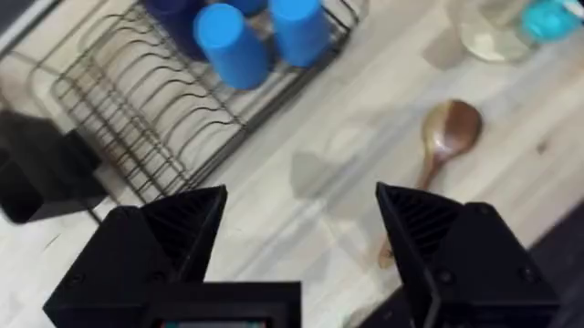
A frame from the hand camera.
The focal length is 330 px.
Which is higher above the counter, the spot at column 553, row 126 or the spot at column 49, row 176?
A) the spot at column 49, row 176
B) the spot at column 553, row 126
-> A) the spot at column 49, row 176
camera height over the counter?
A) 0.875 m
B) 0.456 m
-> B) 0.456 m
